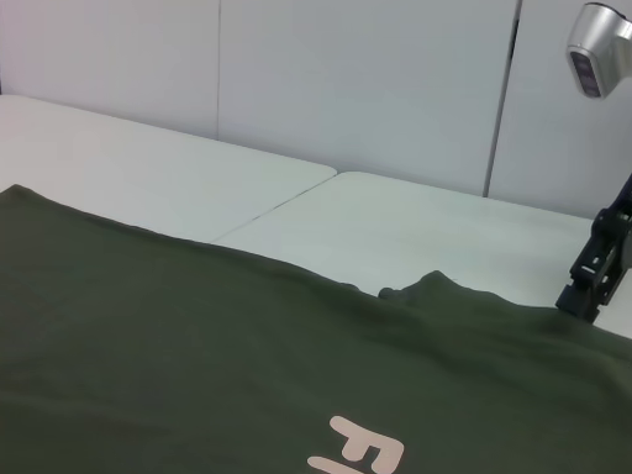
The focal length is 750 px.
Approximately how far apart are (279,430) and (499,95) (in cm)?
53.1

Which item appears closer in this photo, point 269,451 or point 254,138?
point 269,451

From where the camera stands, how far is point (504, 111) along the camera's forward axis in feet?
2.761

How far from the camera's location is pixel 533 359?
51.8 centimetres

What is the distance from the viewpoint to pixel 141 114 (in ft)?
3.462

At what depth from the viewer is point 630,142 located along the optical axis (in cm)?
79.9

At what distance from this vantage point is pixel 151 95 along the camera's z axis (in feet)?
3.407

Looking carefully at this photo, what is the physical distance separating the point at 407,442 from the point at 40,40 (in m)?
0.874

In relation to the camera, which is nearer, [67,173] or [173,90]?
[67,173]

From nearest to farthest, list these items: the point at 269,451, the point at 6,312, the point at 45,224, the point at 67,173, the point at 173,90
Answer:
the point at 269,451 → the point at 6,312 → the point at 45,224 → the point at 67,173 → the point at 173,90

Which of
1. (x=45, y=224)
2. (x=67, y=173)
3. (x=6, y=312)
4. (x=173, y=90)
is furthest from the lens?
(x=173, y=90)

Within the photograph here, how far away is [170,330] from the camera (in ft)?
1.767

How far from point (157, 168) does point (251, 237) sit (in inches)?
8.80

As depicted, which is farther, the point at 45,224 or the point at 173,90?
the point at 173,90

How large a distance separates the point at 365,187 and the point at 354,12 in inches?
7.95

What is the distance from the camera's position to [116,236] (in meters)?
0.689

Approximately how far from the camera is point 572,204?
2.775ft

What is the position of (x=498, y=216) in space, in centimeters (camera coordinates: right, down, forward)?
(19.9, -2.2, 82.5)

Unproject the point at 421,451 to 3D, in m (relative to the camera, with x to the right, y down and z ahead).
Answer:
(0.061, 0.123, 0.432)

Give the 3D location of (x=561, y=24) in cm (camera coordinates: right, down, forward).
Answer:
(25.3, -22.1, 78.9)

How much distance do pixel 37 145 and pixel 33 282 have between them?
0.385m

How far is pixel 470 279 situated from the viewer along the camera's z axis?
0.663m

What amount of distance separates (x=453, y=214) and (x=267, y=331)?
0.342 m
